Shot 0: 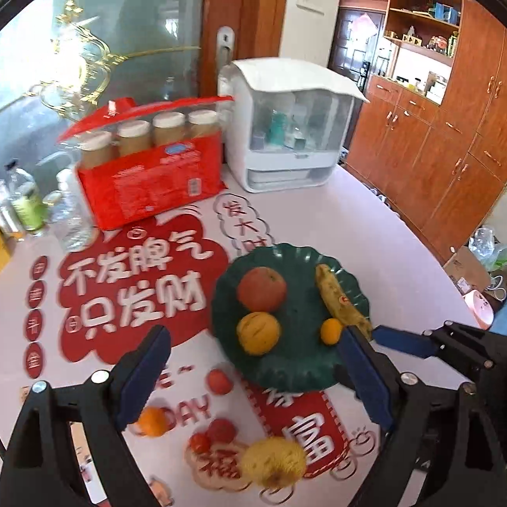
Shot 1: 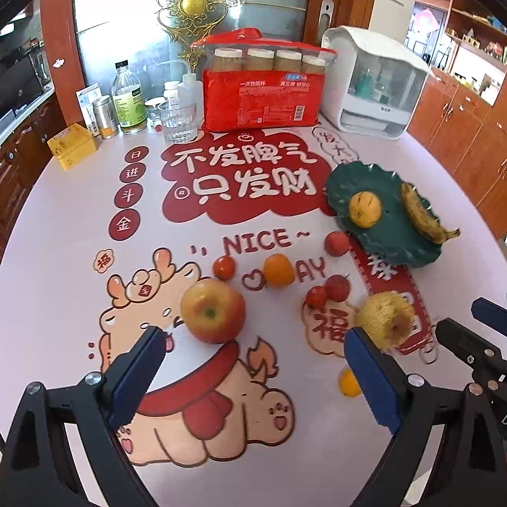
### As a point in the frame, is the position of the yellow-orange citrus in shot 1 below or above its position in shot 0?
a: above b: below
a

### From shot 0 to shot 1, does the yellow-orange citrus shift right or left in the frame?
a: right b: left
a

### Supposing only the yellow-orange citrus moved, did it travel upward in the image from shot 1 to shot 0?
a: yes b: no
b

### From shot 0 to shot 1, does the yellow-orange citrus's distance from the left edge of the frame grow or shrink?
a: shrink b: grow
b

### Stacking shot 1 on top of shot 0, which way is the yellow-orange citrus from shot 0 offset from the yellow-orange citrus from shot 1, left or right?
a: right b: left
b

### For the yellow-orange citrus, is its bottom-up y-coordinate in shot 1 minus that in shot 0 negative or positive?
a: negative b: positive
b

